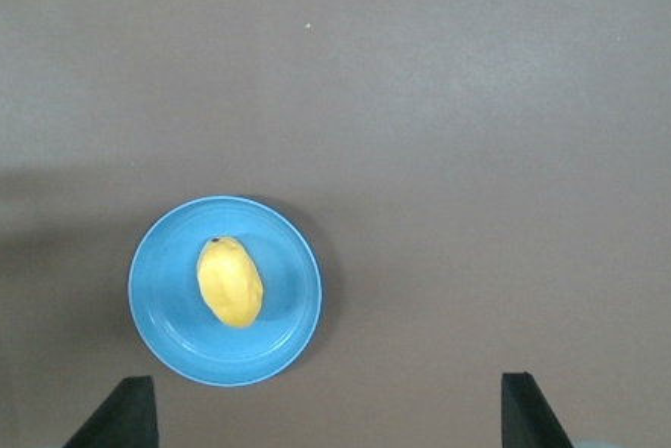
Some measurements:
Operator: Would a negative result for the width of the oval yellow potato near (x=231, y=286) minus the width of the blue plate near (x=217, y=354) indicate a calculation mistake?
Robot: No.
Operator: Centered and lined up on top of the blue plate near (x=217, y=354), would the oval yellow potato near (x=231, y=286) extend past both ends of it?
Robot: No.
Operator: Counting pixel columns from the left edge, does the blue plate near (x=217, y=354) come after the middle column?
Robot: No.
